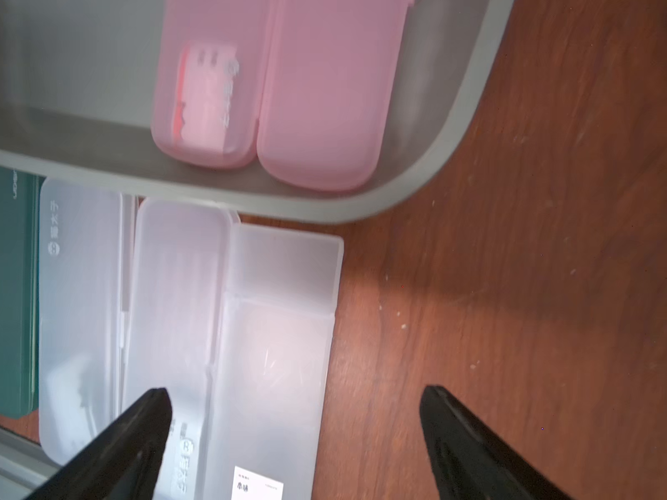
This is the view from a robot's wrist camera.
To spot the dark-green case at pixel column 0, row 193 near the end of an edge-to-edge sweep of the photo, should the sweep begin at the left or right edge? -> right
If this photo were rotated 180 degrees, which side would the dark-green case at pixel column 0, row 193 be on, left or right? -> right
